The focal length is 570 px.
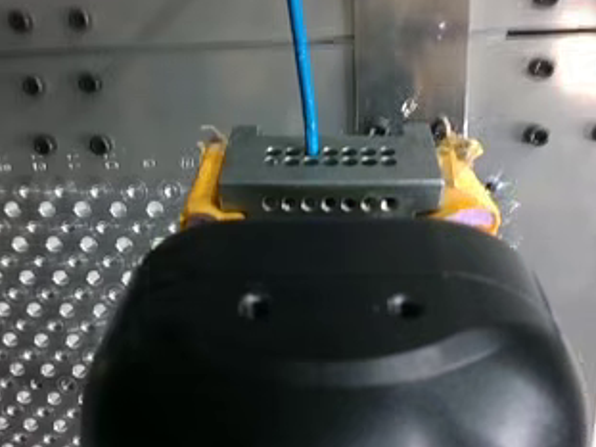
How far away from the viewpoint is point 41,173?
1.011 feet

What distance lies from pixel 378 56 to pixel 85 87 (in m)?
0.145

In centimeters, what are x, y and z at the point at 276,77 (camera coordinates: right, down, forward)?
(-1.0, -7.0, 27.6)

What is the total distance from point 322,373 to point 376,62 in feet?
0.715

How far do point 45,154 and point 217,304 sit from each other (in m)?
0.256

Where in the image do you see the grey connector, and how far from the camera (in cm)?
(326,183), 12.2 cm

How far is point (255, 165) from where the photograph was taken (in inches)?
5.01

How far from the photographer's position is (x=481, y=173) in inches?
10.86

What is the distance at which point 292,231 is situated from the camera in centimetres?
9.2

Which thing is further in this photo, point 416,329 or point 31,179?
point 31,179

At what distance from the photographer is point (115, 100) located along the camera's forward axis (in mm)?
290

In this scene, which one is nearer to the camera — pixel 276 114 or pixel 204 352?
pixel 204 352

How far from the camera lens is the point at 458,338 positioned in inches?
2.85

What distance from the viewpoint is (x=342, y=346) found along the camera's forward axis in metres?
0.071

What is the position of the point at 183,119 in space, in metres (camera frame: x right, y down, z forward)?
(-0.057, -0.052, 0.288)

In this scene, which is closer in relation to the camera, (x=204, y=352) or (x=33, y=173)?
(x=204, y=352)

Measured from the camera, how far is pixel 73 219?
0.314 metres

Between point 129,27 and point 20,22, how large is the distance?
5.5 centimetres
